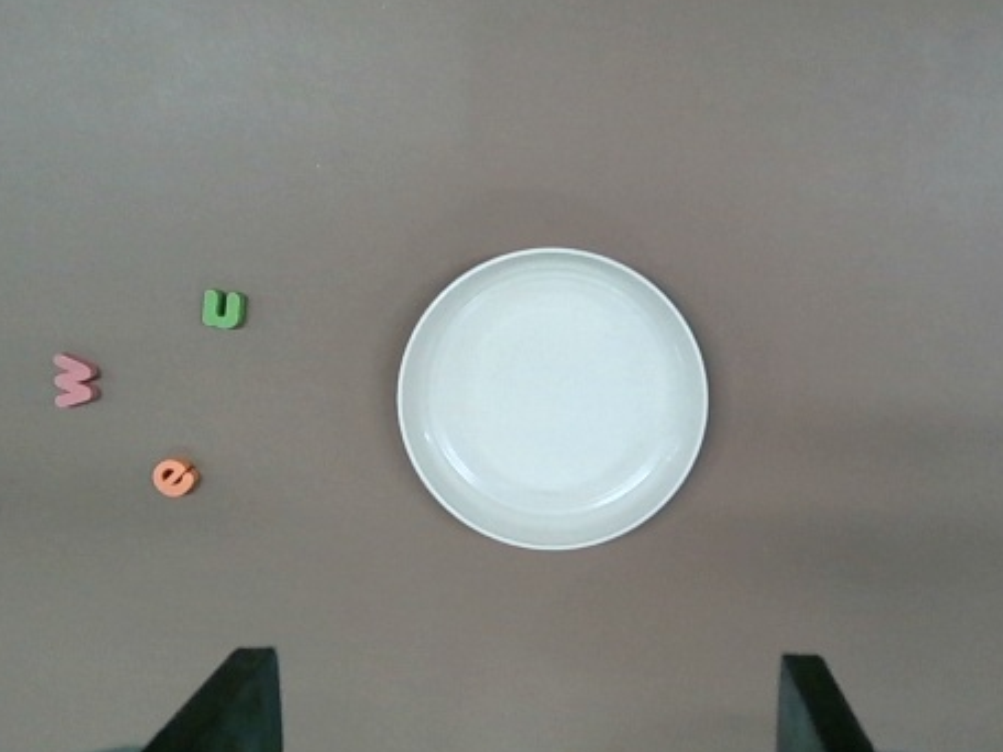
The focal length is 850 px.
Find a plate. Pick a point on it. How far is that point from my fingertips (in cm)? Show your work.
Where the fingertips would meet: pixel (536, 673), depth ≈ 16.4 cm
Plate: pixel (550, 388), depth ≈ 56.3 cm
Ahead = object depth - fingertip depth = 56.3 - 16.4 = 39.9 cm
Right of the fingertips ≈ -1.7 cm
Down from the fingertips ≈ -4.4 cm
Distance = sqrt(ahead^2 + right^2 + down^2) = sqrt(39.9^2 + (-1.7)^2 + (-4.4)^2) = 40.2 cm
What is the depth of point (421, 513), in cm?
58.4
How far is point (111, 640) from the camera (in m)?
0.60
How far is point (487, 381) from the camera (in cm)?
56.1
